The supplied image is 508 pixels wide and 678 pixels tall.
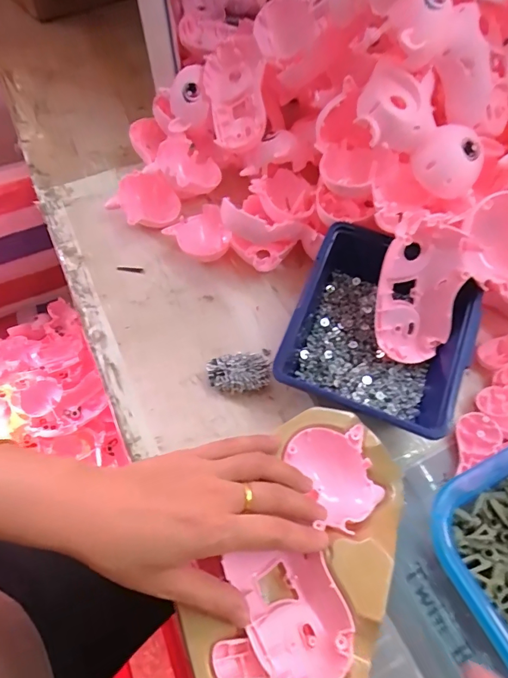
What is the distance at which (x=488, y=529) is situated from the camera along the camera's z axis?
0.304 m

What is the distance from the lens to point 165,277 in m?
0.444

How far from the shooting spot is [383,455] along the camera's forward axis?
0.321 metres

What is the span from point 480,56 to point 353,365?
10.67 inches

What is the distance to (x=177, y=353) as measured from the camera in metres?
0.404

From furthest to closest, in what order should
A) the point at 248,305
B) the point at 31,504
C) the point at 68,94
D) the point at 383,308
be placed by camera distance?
the point at 68,94
the point at 248,305
the point at 383,308
the point at 31,504

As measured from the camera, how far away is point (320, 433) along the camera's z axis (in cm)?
32.0

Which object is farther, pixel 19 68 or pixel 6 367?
pixel 6 367

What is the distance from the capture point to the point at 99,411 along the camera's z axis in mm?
757

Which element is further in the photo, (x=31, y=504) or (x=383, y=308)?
(x=383, y=308)

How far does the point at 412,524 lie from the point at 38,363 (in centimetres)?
72.3

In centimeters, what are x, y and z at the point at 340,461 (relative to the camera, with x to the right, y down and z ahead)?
(6.6, 9.3, 31.9)

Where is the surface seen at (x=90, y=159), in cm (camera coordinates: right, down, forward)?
(-20.8, -22.8, 53.4)

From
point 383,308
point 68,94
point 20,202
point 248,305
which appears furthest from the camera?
point 20,202

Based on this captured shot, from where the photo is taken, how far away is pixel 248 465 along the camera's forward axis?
27.7cm

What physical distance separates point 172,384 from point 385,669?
10.51 inches

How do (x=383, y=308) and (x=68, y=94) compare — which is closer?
(x=383, y=308)

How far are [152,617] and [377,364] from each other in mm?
376

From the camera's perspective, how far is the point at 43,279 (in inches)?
47.08

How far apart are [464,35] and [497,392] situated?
11.44 inches

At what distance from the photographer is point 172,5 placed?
1.578ft

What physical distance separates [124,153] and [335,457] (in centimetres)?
45.6

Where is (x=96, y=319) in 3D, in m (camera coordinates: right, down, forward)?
(-0.159, -0.020, 0.424)
